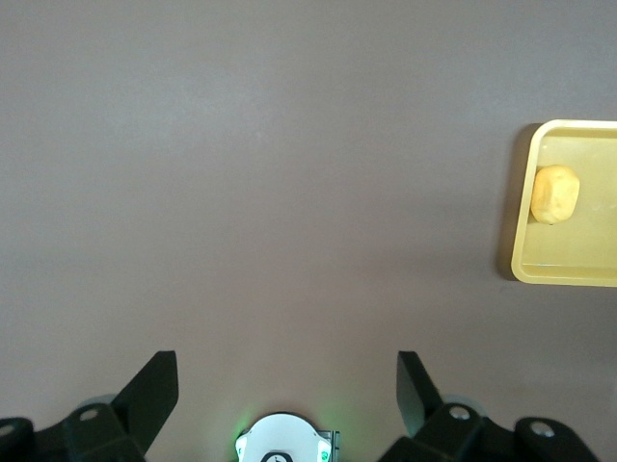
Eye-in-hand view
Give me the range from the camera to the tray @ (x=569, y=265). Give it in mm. 620 mm
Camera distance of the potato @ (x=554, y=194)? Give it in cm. 56.0 cm
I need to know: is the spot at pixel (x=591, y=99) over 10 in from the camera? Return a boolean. true
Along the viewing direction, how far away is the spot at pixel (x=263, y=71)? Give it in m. 0.581 m
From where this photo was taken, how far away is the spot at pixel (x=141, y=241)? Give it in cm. 64.8 cm
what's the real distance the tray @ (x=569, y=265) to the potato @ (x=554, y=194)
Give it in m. 0.142 m
